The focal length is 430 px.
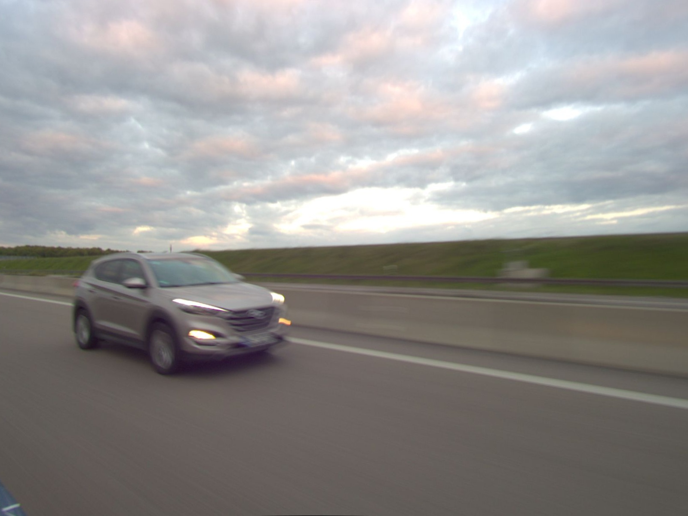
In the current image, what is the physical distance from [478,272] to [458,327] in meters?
23.7

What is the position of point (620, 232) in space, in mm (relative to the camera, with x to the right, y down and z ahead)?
(17462, -1557, 28397)

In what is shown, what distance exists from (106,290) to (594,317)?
8.22m

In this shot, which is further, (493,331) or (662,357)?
(493,331)

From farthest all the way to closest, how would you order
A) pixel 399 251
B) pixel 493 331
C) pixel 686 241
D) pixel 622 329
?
pixel 399 251, pixel 686 241, pixel 493 331, pixel 622 329

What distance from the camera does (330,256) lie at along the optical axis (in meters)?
40.9

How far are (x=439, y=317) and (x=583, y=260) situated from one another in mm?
23538

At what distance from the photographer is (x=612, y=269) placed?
83.4 ft

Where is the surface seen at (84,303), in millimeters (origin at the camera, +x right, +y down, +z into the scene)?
(-4784, 823, 7626)

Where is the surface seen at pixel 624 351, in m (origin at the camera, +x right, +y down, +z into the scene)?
(3.68, 1.20, 5.92)

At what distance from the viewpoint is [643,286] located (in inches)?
818

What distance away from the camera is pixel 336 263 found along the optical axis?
128 feet

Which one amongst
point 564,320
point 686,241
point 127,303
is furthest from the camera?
point 686,241

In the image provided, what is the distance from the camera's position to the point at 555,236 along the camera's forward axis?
30.0 meters

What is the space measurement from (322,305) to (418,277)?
23933 mm

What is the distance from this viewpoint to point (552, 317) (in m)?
6.50

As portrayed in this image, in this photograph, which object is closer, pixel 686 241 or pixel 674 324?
pixel 674 324

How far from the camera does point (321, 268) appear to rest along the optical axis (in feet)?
129

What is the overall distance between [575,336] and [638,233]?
25.7m

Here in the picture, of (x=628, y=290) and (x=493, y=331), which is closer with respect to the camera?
(x=493, y=331)

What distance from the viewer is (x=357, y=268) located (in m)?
36.7

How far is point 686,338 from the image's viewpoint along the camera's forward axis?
5.59 m

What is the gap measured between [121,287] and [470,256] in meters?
27.6
